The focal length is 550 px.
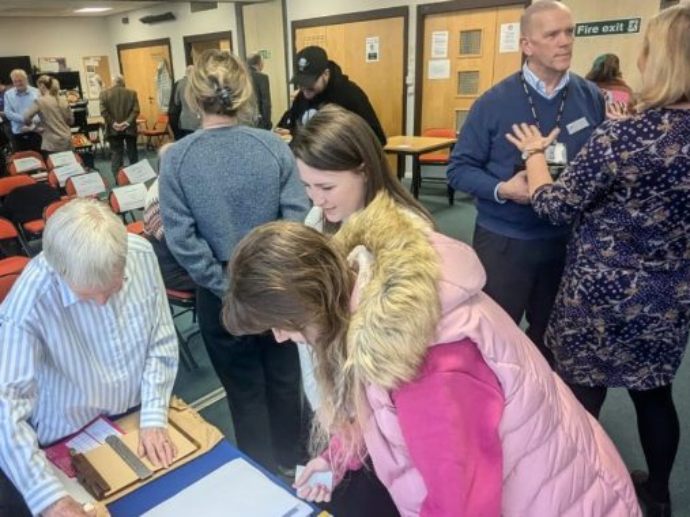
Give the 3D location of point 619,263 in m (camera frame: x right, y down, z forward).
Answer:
(0.70, 0.01, 1.40)

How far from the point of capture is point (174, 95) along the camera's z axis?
21.2 ft

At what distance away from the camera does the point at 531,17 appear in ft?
5.69

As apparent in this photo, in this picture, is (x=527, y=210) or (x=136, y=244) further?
(x=527, y=210)

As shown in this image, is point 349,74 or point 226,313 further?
point 349,74

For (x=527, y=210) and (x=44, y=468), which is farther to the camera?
(x=527, y=210)

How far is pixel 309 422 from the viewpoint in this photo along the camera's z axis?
6.73 feet

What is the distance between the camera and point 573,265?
4.94 feet

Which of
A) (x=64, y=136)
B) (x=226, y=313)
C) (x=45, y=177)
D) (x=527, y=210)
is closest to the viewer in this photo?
(x=226, y=313)

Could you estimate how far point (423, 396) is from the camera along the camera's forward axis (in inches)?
28.8

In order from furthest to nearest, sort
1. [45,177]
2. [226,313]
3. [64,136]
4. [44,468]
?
[64,136], [45,177], [44,468], [226,313]

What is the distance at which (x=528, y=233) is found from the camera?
1813 millimetres

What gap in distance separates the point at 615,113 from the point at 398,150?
3343mm

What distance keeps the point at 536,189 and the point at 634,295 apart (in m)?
0.37

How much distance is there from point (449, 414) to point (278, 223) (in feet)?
1.32

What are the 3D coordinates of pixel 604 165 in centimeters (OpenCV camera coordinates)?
(62, -22, 130)

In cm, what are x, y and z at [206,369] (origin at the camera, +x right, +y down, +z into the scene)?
(-73, 58, 291)

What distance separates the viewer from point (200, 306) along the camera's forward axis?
1.79 metres

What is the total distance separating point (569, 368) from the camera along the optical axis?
158 cm

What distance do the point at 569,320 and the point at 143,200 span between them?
3.04m

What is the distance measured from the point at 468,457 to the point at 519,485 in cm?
19

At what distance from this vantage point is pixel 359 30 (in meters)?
7.08

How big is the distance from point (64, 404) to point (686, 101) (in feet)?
5.15
